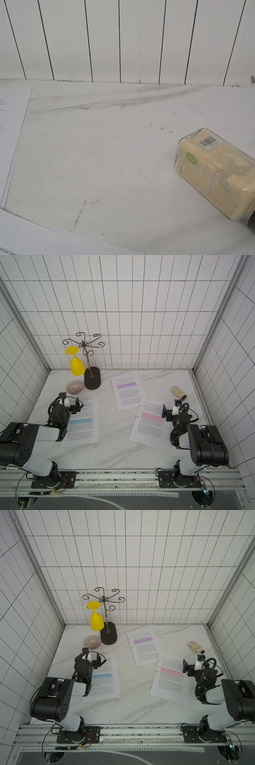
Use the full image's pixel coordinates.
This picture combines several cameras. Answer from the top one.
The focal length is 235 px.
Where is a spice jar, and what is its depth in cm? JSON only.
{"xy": [228, 177], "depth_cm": 20.3}
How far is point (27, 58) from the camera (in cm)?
44.5
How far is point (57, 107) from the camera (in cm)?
37.1
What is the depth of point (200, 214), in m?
0.224
